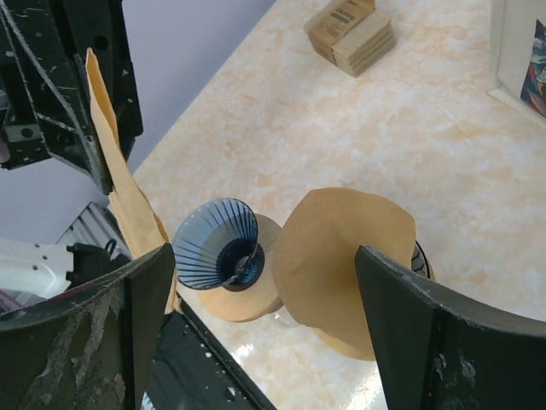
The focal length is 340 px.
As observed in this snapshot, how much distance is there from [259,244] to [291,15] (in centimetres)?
64.8

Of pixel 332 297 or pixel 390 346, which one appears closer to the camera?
pixel 390 346

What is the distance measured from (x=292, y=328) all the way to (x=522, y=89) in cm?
42.6

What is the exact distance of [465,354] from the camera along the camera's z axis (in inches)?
2.65

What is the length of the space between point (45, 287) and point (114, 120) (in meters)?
0.393

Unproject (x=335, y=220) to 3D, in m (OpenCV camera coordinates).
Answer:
(0.048, 0.010, 0.258)

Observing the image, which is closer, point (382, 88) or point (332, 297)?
point (332, 297)

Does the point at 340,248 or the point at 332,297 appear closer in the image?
the point at 332,297

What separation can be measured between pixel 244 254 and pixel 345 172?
23.5cm

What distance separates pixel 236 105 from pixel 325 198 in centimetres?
52.0

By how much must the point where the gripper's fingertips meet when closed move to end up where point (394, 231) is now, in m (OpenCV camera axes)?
(0.086, -0.004, 0.076)

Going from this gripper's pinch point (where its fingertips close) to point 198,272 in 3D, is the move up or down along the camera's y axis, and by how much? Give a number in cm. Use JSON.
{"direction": "down", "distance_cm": 4.5}

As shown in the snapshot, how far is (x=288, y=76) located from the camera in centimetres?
68.0

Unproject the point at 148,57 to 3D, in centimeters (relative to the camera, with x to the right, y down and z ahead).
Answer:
(-27.5, -33.3, 73.6)

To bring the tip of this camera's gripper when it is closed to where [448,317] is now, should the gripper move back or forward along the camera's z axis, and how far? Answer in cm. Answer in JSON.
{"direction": "back", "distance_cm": 7.4}

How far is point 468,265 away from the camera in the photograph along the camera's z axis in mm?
397

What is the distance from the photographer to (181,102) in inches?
32.81

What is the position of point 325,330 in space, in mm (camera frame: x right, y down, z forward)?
(33, 76, 208)

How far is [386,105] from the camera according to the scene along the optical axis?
545 millimetres

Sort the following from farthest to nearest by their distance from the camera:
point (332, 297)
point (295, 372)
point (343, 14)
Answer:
point (343, 14) > point (295, 372) > point (332, 297)

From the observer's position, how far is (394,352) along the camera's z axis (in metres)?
0.104

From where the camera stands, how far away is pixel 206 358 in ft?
1.610

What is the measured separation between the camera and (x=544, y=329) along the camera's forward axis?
64mm

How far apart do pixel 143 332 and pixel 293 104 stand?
585 mm

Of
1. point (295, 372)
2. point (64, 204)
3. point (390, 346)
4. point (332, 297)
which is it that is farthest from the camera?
point (64, 204)

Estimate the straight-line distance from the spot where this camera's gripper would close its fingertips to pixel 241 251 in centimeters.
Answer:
23.2

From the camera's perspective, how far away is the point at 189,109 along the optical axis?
781mm
